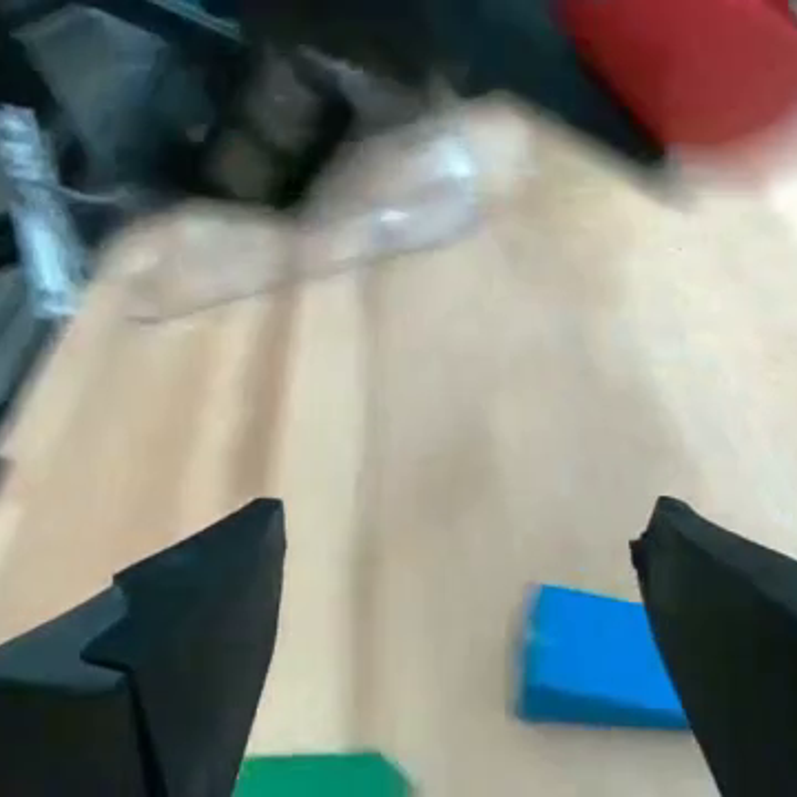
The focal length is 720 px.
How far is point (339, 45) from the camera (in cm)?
13.1
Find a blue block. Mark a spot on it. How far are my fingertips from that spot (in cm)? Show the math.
Where the fingertips would meet: pixel (470, 524), depth ≈ 10.9 cm
Blue block: pixel (598, 682), depth ≈ 18.3 cm
Ahead = object depth − fingertip depth = 18.3 − 10.9 = 7.4 cm
Right of the fingertips ≈ 4.0 cm
Down from the fingertips ≈ 5.3 cm
Straight-line distance = √(ahead² + right² + down²) = √(7.4² + 4.0² + 5.3²) = 9.9 cm
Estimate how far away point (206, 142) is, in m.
0.164
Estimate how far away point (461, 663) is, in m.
0.220
